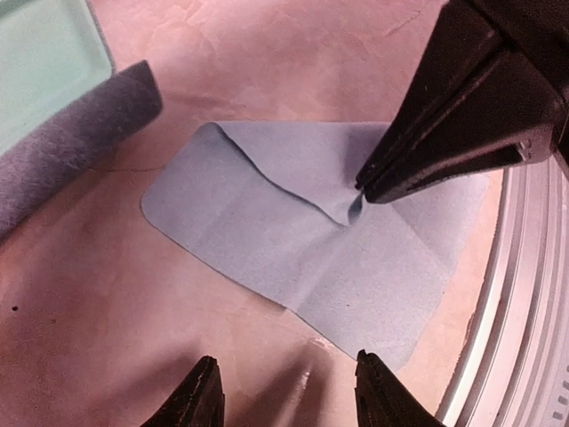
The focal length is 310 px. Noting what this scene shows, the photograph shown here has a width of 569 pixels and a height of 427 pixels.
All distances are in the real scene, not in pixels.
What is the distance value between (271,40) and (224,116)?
0.06 metres

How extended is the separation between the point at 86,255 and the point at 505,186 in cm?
22.5

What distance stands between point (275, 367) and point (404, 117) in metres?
0.10

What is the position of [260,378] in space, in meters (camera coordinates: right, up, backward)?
(-0.009, -0.060, -0.105)

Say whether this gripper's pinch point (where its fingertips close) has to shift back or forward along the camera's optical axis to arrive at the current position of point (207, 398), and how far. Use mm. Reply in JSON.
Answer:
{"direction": "back", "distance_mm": 17}

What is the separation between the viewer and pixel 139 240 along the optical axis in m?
0.11

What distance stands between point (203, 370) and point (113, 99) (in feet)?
0.26

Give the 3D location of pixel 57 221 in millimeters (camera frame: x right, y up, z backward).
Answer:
(-92, -3, -104)

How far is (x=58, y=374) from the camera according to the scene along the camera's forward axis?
0.09 meters

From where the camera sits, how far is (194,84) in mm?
136

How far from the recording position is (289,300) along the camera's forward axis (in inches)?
4.58

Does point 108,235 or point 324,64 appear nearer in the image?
point 108,235

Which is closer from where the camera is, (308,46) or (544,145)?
(544,145)

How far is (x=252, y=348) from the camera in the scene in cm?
10.8

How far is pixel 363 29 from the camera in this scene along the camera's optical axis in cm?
17.7

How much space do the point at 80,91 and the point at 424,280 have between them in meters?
0.18

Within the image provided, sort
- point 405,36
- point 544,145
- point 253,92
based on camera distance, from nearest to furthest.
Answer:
point 544,145 < point 253,92 < point 405,36

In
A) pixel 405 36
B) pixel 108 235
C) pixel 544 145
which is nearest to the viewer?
pixel 544 145

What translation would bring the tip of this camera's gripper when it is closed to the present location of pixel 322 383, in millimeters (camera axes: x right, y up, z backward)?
(13, -14, -14)

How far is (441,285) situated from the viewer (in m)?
0.13

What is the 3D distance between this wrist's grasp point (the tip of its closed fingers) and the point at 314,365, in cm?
2.0

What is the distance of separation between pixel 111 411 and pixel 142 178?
9.3 centimetres

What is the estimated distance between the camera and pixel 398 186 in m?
0.11

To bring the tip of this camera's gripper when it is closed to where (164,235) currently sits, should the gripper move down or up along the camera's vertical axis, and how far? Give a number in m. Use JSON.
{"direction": "up", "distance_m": 0.043}

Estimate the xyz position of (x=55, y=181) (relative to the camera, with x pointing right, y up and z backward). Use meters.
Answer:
(-0.058, 0.008, -0.064)

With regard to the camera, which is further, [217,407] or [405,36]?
[405,36]

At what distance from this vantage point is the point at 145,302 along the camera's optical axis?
104 mm
